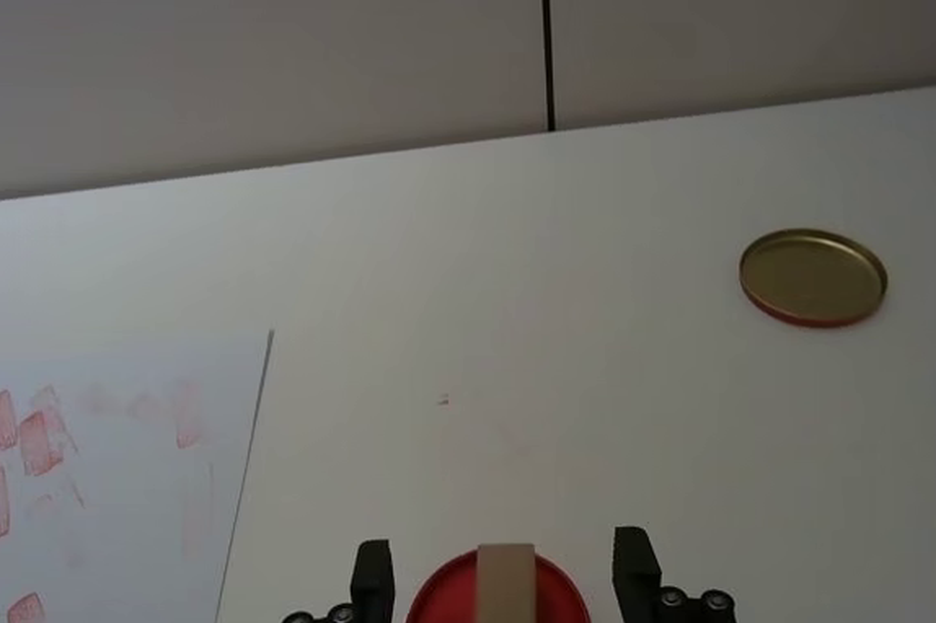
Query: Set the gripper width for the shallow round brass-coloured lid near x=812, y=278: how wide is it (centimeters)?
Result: Roughly 6.6 cm.
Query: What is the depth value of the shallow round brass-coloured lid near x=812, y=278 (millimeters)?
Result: Approximately 303 mm.
